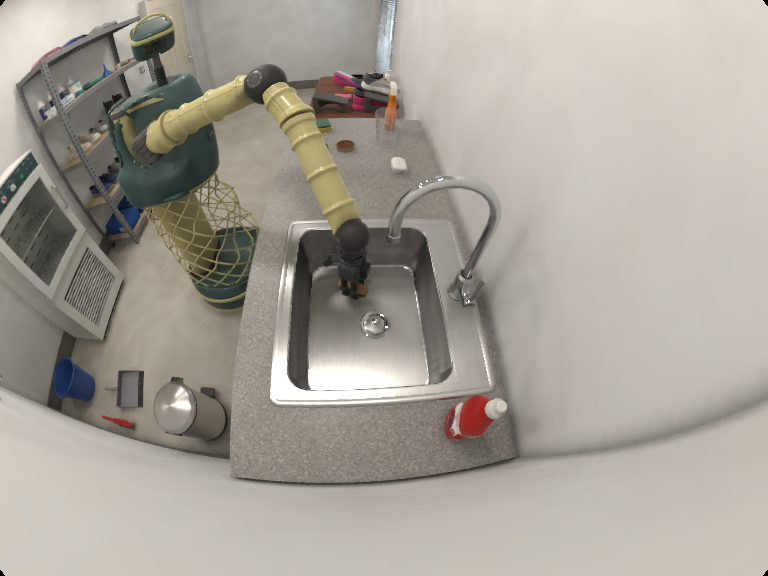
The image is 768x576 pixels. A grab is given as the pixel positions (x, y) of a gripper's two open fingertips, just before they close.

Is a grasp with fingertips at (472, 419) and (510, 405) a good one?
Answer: Yes

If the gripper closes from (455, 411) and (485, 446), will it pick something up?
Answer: No

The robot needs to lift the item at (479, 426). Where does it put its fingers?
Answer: [[479, 391], [504, 429]]

